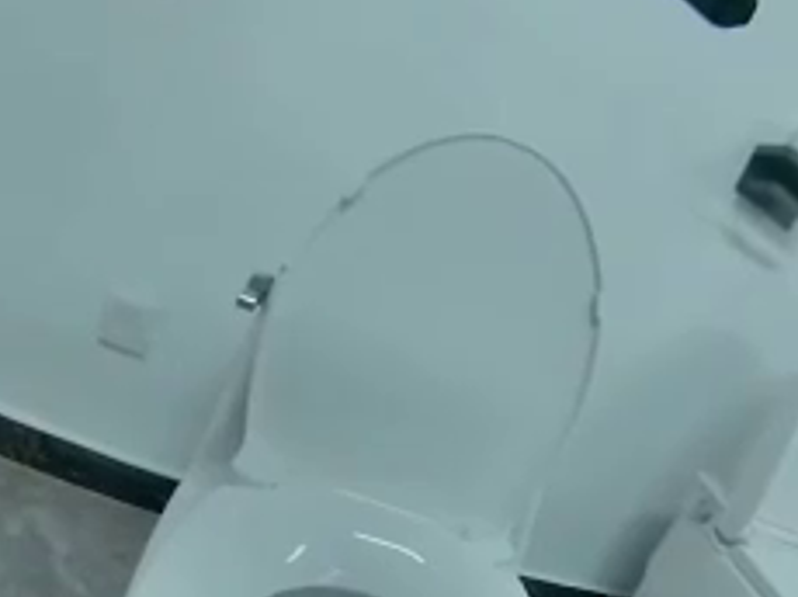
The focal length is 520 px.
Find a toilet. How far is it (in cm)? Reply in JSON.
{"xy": [744, 595], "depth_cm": 76.1}
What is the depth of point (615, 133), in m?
0.804
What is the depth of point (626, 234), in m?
0.871
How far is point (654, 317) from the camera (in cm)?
93.8
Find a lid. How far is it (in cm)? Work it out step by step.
Location: (428, 334)
Endpoints: (274, 281), (590, 364)
Size in pixels = √((590 − 274)² + (364 − 281)²) = 327 px
True size ≈ 34.8 cm
Depth = focal length × true size ÷ size in pixels = 520 × 34.8 ÷ 327 = 55.3 cm
